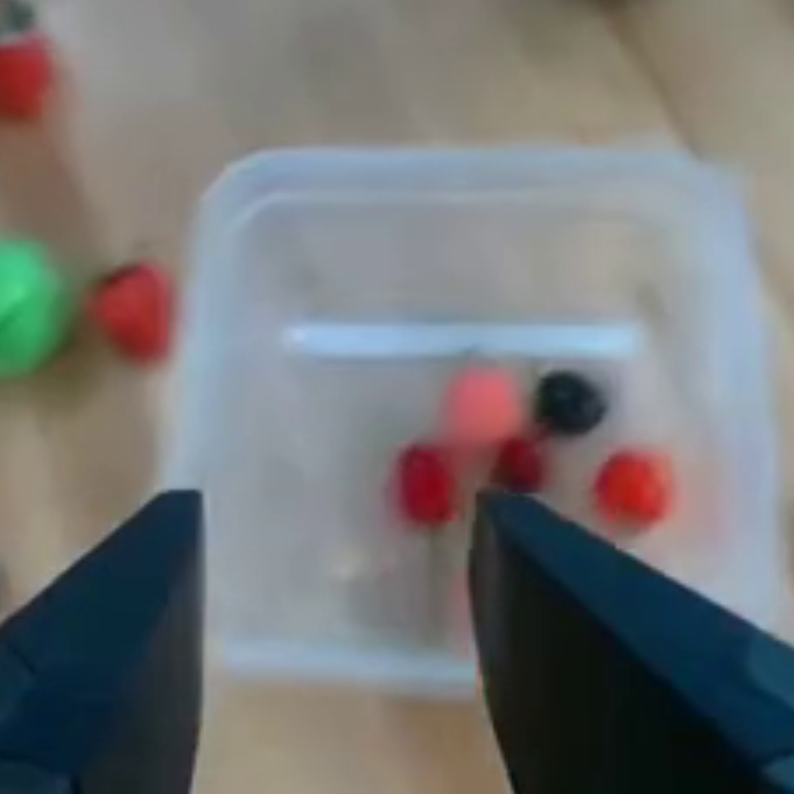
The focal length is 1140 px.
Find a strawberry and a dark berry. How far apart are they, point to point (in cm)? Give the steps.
Strawberry: at (134, 302), depth ~ 40.7 cm
Dark berry: at (568, 397), depth ~ 37.5 cm
Offset across the image ~ 14.9 cm
Depth offset = 40.7 - 37.5 = 3.2 cm
Total distance = sqrt(offset across the image**2 + depth offset**2) = sqrt(14.9**2 + 3.2**2) = 15.2 cm
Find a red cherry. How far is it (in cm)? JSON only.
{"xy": [631, 484], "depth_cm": 36.0}
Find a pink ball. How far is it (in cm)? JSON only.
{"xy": [484, 403], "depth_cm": 37.6}
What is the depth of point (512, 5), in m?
0.469
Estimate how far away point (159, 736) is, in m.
0.079
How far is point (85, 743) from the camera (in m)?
0.061
